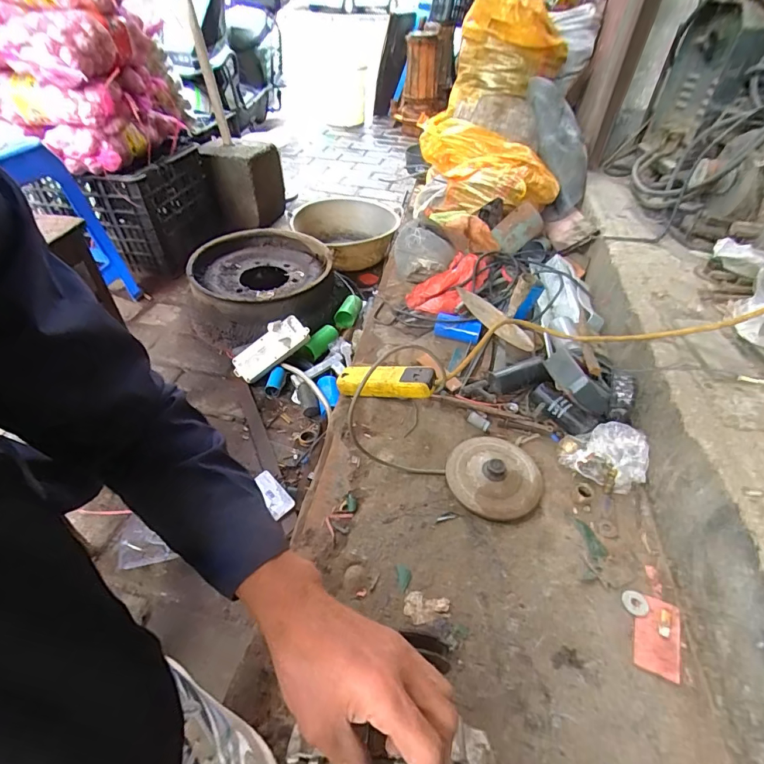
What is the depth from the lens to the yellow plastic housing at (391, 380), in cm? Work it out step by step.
Edge pixels: (336, 382), (434, 382)
Actual size across the line of sight ≈ 18.2 cm
Size in pixels = 434 − 336 = 98 px
Focal length ≈ 420 px
Depth = focal length × actual size ÷ size in pixels = 420 × 18.2 ÷ 98 = 78.0 cm
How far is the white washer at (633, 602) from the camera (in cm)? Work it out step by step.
Edge pixels: (622, 603), (648, 603)
Actual size across the line of sight ≈ 3.3 cm
Size in pixels = 648 − 622 = 26 px
Depth = focal length × actual size ÷ size in pixels = 420 × 3.3 ÷ 26 = 53.3 cm
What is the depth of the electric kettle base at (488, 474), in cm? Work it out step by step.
Edge pixels: (445, 478), (542, 478)
Actual size across the line of sight ≈ 15.0 cm
Size in pixels = 542 − 445 = 97 px
Depth = focal length × actual size ÷ size in pixels = 420 × 15.0 ÷ 97 = 64.9 cm
